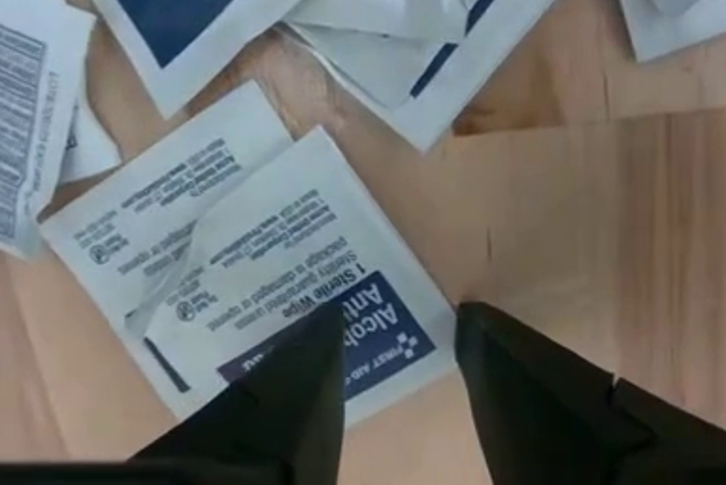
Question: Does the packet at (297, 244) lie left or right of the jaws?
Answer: Left.

